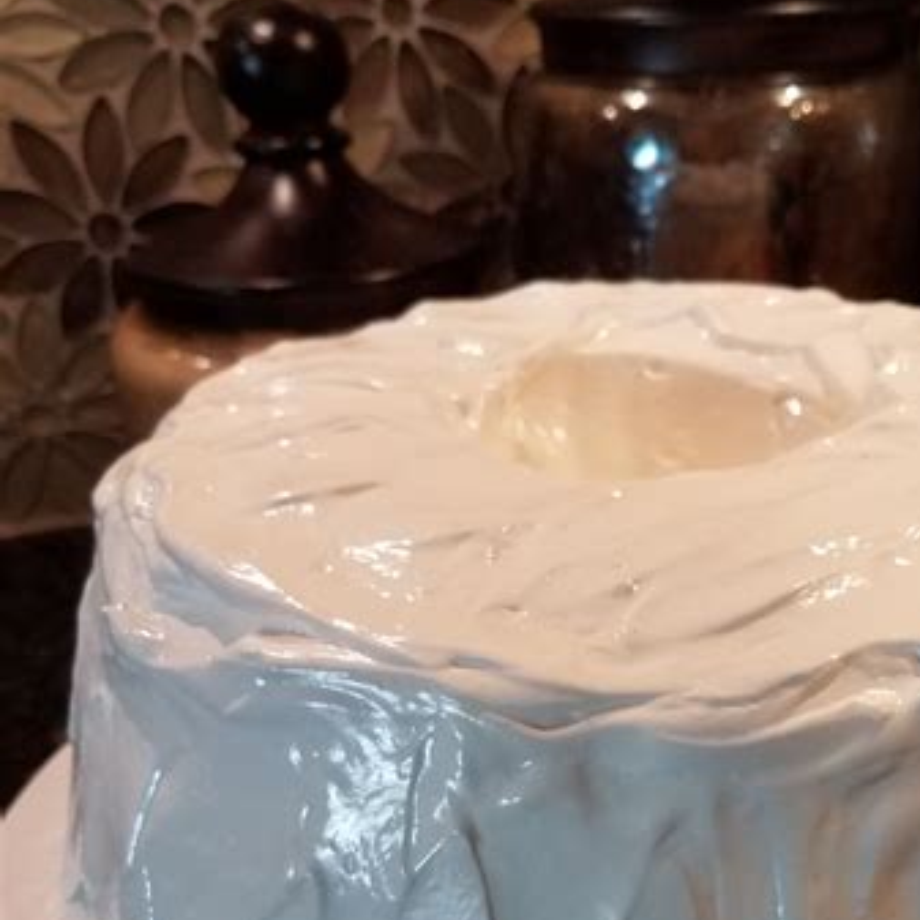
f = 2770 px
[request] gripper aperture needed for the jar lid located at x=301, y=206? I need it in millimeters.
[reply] 112
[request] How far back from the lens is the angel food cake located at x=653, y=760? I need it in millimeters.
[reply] 517
